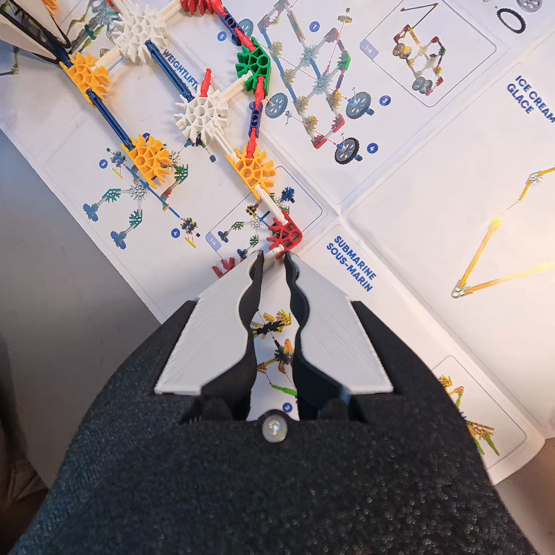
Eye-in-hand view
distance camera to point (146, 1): 17.0 centimetres
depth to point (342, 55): 15.5 centimetres
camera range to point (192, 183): 16.8 centimetres
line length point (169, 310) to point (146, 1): 22.7 centimetres
